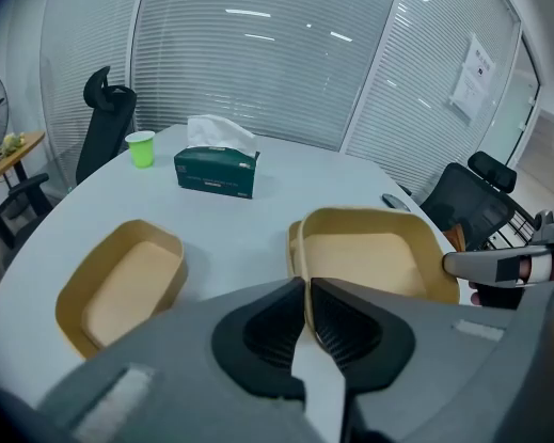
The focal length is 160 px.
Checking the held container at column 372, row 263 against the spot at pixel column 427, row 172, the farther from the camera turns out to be the spot at pixel column 427, row 172.
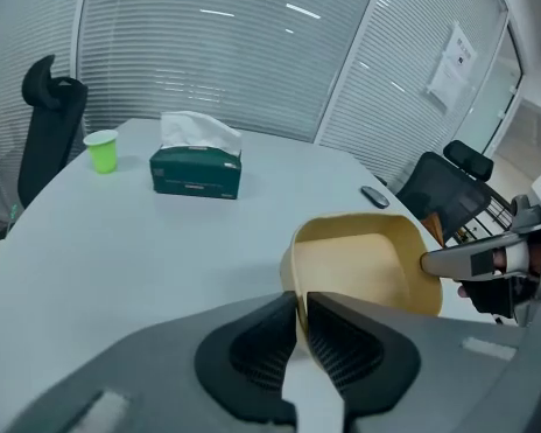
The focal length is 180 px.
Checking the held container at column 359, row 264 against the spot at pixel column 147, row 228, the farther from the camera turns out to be the spot at pixel column 147, row 228.
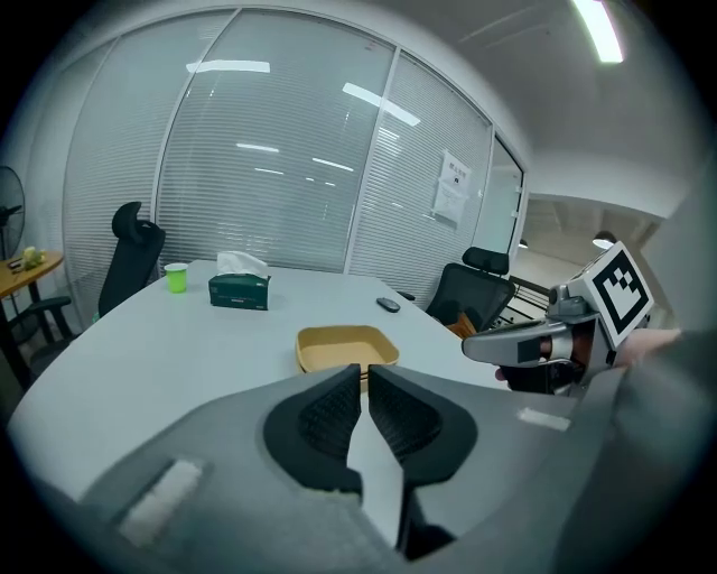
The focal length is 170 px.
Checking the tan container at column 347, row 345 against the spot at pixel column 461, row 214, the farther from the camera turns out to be the spot at pixel column 461, row 214.
